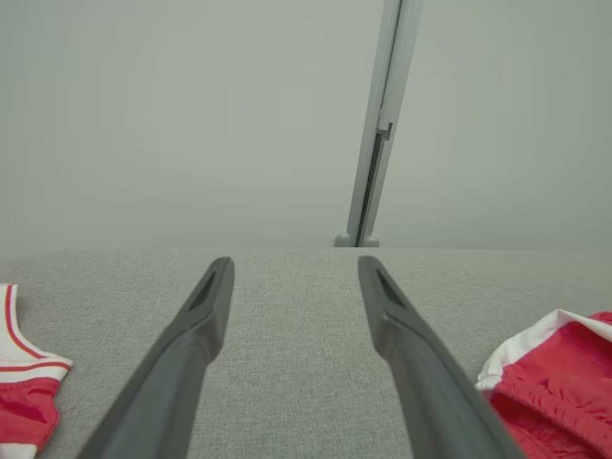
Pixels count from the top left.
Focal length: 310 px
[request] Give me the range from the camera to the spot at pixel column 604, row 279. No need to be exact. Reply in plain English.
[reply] It's roughly 420mm from the lens.
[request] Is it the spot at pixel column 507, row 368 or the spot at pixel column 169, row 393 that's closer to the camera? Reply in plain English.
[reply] The spot at pixel column 169, row 393 is the nearer one.
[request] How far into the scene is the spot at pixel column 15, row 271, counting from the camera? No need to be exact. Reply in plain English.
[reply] About 349mm from the camera.
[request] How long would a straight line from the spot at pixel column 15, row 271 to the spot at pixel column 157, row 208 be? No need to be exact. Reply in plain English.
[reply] About 363mm.
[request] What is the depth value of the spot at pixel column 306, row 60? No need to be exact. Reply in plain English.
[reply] Maybe 605mm.
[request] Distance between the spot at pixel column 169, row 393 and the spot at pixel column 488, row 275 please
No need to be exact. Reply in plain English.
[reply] It comes to 427mm.
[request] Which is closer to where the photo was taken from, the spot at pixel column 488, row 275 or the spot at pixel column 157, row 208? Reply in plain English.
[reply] The nearer one is the spot at pixel column 488, row 275.
